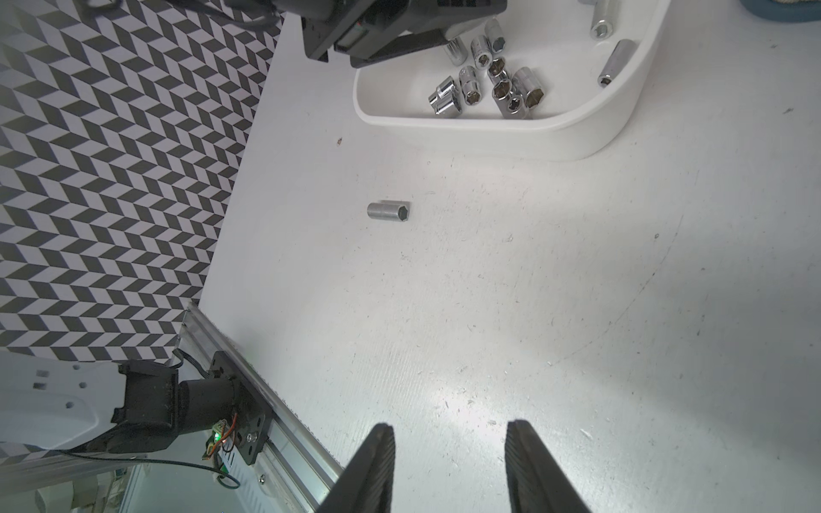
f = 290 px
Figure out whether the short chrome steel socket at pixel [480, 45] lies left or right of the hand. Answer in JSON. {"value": "right"}
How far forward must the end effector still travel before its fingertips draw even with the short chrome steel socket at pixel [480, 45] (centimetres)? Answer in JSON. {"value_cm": 25.0}
